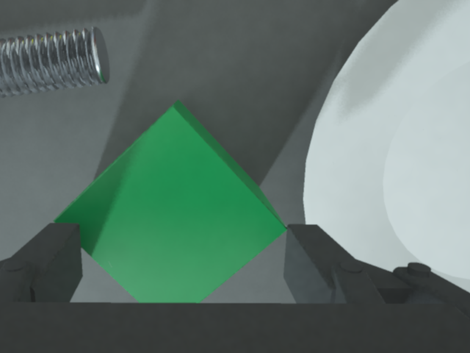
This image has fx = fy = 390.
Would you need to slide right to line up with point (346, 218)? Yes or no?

Yes.

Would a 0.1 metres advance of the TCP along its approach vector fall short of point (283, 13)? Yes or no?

No.

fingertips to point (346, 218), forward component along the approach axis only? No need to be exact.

Around 0.04 metres.

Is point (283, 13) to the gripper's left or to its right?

Right.

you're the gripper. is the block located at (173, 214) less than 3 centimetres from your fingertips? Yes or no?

Yes.

